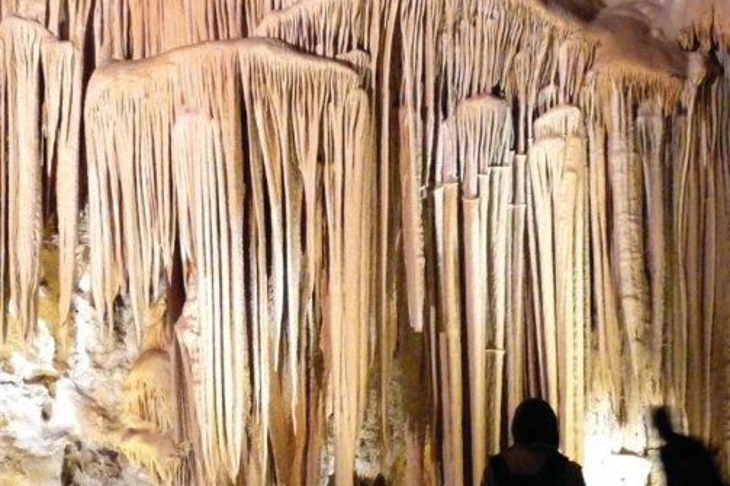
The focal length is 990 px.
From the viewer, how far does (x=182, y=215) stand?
211 inches

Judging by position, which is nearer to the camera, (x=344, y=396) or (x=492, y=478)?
(x=492, y=478)

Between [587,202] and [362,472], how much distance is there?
323 cm

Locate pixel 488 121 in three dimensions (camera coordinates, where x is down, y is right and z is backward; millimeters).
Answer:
(-692, 700, -5783)

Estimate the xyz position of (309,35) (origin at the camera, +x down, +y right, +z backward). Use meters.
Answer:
(-1.08, -0.29, -5.25)

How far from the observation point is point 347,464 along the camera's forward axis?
5720 millimetres

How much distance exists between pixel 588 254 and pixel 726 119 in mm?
1264

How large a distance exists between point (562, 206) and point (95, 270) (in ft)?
8.95

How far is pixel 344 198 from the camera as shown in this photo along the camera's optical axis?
5434 millimetres

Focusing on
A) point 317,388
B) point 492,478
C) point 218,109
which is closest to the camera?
point 492,478

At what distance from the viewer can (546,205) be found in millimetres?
5873

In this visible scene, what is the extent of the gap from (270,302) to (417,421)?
7.06 feet

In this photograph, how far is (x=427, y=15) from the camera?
5424 mm

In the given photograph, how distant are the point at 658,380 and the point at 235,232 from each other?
8.66ft

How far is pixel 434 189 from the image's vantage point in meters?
5.94

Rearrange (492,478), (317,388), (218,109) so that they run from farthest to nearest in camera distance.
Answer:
(317,388) → (218,109) → (492,478)

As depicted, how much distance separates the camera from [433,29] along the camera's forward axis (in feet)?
18.0

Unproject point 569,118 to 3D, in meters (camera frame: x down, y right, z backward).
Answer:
(-0.71, 1.17, -5.83)

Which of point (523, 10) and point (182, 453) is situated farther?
point (182, 453)

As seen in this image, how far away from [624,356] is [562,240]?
781 millimetres

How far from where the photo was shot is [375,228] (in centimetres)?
562

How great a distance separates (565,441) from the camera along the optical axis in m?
5.70

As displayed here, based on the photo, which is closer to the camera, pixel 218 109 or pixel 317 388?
pixel 218 109
